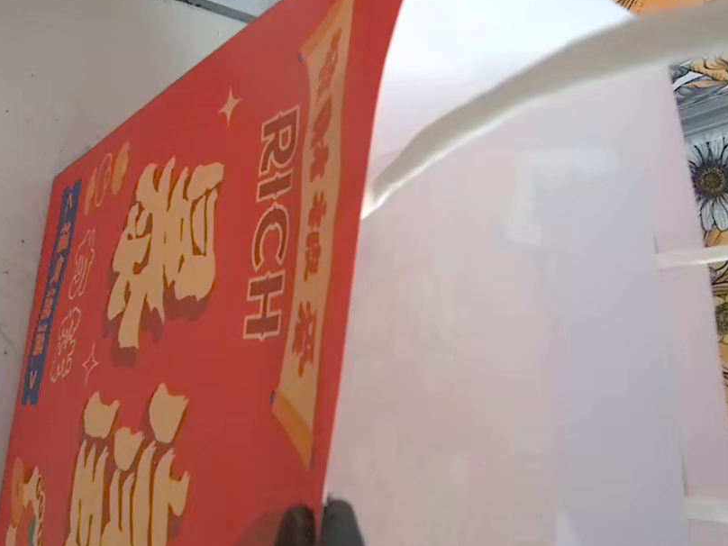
Query: Between the surface at x=259, y=497 and the surface at x=13, y=434, which is further from where the shot was taken? Tell me briefly.
Result: The surface at x=13, y=434, by depth.
Query: Is the surface at x=86, y=526 further back in the scene than the surface at x=359, y=19? (Y/N)
Result: Y
Query: What's the range from the camera to the surface at x=171, y=310? I need it in metres. No need to be exact. Answer in a sentence.
Result: It's about 0.16 m away.
Query: Please tell me the depth of the surface at x=323, y=203 as seen from the camera. I need it in metres. No need to be exact. Answer in a sentence.
Result: That's 0.11 m.
